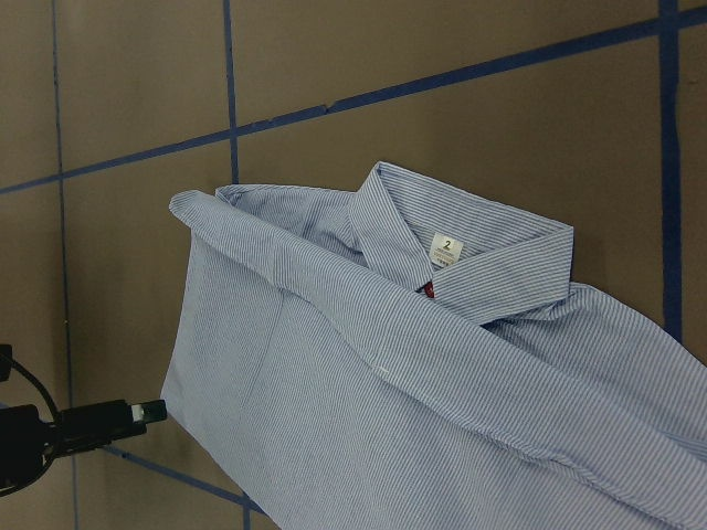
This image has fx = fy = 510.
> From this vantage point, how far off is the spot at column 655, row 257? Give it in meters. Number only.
0.313
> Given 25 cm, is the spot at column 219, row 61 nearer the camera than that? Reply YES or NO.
NO
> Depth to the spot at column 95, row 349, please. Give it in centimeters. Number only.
70.1
